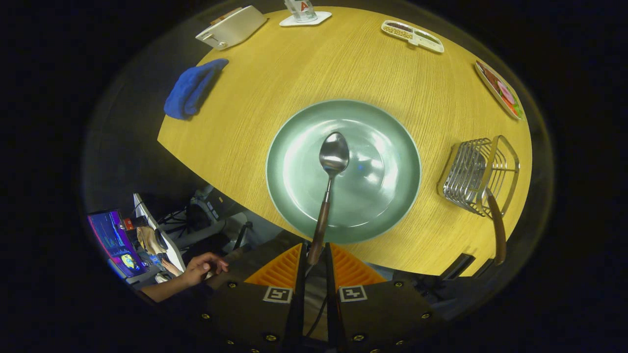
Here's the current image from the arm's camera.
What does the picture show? A fisheye view of a gripper at a wooden table with a green plate, a spoon, a wire basket, a blue cloth and other items, with a person's hand and a laptop at lower left.
Camera-to-point at (x=297, y=72) range, in cm? No need to be exact. ~22 centimeters
what is distance of the point at (x=300, y=193) to the camera
I need it in cm. No need to be exact. ~23 centimeters
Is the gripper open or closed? The gripper is mostly closed, with its jaws around a wooden handle.
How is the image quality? The table is well lit and fairly clear, with fisheye distortion and dark edges around the view.
If I'm looking through this camera, how far away is the spot at pixel (x=333, y=157), in cm? No need to be exact. ~21 centimeters
